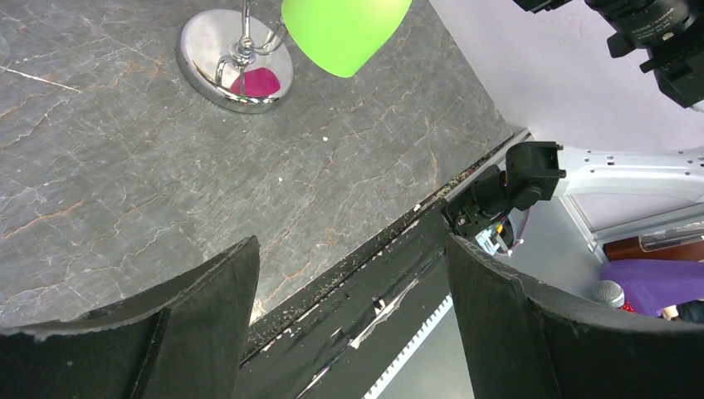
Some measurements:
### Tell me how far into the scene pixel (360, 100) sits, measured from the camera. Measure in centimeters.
~56.7 centimeters

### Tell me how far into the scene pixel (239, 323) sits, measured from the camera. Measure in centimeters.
~12.1 centimeters

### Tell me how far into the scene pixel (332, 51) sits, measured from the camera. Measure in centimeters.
~28.2 centimeters

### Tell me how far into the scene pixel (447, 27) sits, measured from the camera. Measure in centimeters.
~83.0 centimeters

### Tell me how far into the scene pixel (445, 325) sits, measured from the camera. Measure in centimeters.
~50.0 centimeters

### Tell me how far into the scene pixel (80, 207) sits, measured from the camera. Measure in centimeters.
~32.4 centimeters

